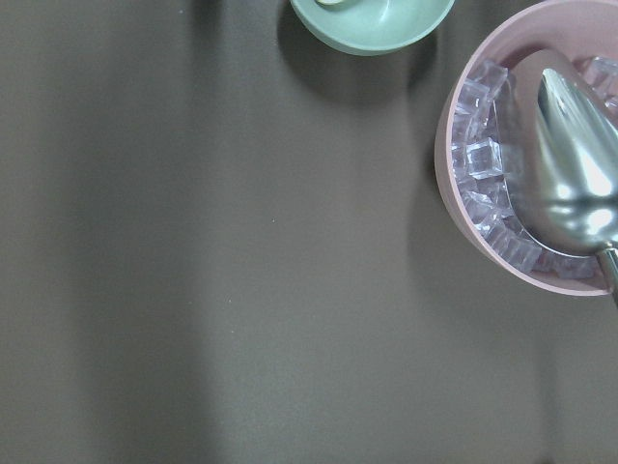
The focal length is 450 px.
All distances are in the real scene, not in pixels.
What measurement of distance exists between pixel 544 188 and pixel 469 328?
142mm

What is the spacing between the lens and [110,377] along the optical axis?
35.7 centimetres

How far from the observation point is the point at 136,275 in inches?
14.10

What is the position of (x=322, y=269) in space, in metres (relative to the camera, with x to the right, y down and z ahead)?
(0.010, 0.032, 0.374)

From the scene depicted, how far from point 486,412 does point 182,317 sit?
0.896 feet

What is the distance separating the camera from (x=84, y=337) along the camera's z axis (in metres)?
0.354

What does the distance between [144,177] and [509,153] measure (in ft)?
0.917

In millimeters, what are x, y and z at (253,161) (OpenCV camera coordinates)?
(-47, -56, 367)

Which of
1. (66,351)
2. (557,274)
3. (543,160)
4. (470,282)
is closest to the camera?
(543,160)

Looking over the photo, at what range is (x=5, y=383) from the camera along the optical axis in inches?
13.70

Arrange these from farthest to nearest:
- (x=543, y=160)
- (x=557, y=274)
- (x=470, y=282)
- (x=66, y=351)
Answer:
(x=470, y=282) > (x=66, y=351) > (x=557, y=274) > (x=543, y=160)

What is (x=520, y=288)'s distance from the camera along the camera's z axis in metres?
0.392

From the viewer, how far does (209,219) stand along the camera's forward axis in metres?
0.364

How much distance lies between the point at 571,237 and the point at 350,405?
0.708 ft

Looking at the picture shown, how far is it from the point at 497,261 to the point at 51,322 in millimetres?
335

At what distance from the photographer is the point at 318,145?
0.373 metres

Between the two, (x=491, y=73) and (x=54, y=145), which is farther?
(x=54, y=145)

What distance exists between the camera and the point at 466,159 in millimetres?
327

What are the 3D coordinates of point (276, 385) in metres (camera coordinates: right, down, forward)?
(-0.028, 0.128, 0.371)

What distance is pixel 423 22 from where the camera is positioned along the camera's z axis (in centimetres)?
33.9

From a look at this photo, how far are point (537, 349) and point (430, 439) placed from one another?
4.85 inches

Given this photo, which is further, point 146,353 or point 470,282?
point 470,282

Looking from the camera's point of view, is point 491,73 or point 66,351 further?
point 66,351
